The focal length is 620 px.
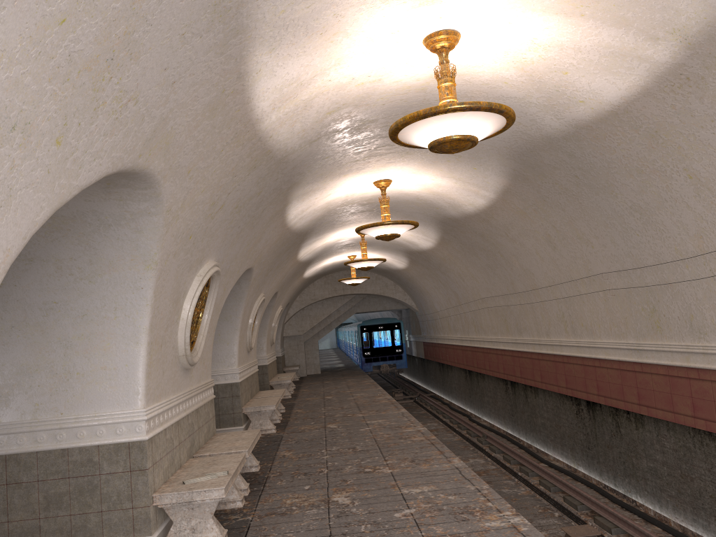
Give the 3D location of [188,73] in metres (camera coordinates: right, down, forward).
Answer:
(-0.97, -1.12, 3.56)

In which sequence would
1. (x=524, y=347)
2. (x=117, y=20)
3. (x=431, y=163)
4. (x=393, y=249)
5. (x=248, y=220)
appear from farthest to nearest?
1. (x=393, y=249)
2. (x=524, y=347)
3. (x=431, y=163)
4. (x=248, y=220)
5. (x=117, y=20)

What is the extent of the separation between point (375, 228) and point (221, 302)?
256 cm

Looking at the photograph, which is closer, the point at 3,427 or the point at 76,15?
the point at 76,15

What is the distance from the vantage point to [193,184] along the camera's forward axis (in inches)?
194

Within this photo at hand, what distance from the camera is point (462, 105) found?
446cm

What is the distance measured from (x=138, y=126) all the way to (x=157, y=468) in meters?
3.28

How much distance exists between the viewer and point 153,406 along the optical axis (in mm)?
5455

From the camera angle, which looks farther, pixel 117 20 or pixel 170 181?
pixel 170 181

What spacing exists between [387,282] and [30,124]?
71.5 feet

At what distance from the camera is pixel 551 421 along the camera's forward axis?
11614 mm

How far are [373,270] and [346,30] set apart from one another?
1897 cm

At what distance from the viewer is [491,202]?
976 centimetres

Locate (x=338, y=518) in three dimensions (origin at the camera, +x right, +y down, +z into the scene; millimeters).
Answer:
(-185, 2326, 5769)

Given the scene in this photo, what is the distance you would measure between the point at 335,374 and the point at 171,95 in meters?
21.8

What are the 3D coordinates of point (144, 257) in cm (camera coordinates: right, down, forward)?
(-171, -9, 496)

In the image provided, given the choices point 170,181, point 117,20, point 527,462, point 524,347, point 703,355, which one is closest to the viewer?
point 117,20

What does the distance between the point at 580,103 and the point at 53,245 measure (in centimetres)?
478

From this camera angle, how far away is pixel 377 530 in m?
5.33

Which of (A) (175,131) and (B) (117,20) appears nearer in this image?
(B) (117,20)

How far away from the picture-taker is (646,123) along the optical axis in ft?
18.3

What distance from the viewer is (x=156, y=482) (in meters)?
5.41

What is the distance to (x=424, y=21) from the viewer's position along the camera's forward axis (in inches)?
185
